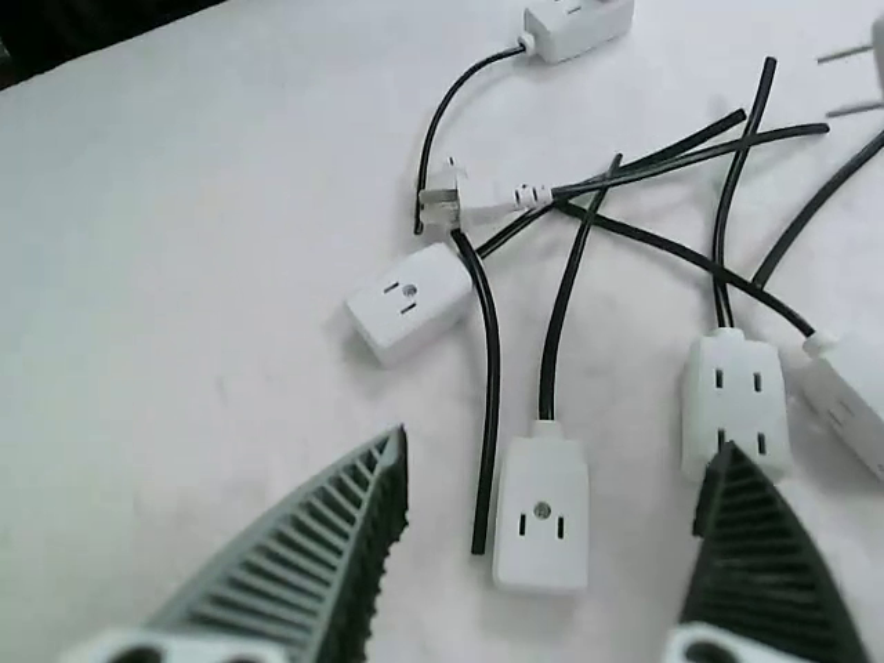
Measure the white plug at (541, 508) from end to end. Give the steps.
Physical size ~ 5.6 cm
Endpoints: (540, 591), (543, 421)
Size in pixels = sqrt((543 - 540)**2 + (591 - 421)**2) = 170 px
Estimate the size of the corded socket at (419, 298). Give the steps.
Physical size ~ 4.8 cm
Endpoints: (364, 337), (465, 267)
Size in pixels = sqrt((465 - 364)**2 + (337 - 267)**2) = 123 px
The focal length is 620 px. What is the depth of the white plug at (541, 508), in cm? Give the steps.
Distance from the camera = focal length * physical size / size in pixels = 620 * 5.6 / 170 = 20.4 cm
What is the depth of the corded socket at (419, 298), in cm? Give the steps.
Distance from the camera = focal length * physical size / size in pixels = 620 * 4.8 / 123 = 24.2 cm
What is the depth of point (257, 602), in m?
0.08
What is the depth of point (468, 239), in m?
0.27
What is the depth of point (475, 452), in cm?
23.1
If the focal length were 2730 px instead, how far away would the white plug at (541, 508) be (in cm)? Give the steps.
Distance from the camera = focal length * physical size / size in pixels = 2730 * 5.6 / 170 = 89.9 cm
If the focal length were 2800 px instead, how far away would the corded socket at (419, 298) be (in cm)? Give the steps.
Distance from the camera = focal length * physical size / size in pixels = 2800 * 4.8 / 123 = 109.3 cm
